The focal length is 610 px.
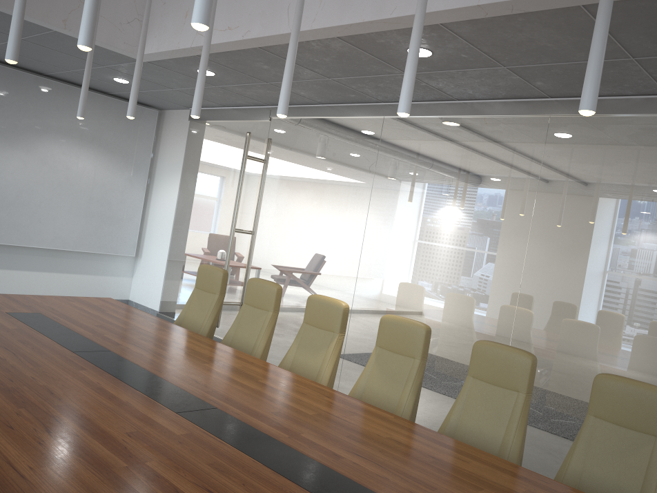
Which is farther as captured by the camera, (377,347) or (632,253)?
(632,253)

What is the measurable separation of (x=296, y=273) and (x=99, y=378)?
4.40 meters

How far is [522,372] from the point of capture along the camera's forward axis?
380 cm

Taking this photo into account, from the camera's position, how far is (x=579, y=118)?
5505 mm

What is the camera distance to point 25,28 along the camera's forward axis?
644 centimetres

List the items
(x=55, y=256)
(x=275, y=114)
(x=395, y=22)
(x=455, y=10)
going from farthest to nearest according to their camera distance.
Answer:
(x=55, y=256) → (x=275, y=114) → (x=395, y=22) → (x=455, y=10)

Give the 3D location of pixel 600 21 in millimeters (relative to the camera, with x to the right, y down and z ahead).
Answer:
(1167, -966, 2614)

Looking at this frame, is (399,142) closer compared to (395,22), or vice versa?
(395,22)

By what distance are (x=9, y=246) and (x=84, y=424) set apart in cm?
731

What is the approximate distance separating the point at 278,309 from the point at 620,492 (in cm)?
307

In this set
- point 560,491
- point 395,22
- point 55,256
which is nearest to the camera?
point 560,491

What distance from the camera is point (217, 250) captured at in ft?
29.5

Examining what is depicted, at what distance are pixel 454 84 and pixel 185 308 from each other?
342cm

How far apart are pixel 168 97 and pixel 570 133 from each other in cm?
595

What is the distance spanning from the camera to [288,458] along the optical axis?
2.77m

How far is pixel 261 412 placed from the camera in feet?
11.1

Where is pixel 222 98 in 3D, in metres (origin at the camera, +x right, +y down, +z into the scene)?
(-1.46, -2.05, 8.46)

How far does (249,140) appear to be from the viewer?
845 cm

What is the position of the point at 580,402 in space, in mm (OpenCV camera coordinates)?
(2176, 1349, 5262)

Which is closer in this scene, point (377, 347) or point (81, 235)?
point (377, 347)

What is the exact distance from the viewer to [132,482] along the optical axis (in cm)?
229

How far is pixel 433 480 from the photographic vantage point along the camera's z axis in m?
2.79

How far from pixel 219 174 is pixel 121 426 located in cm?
660
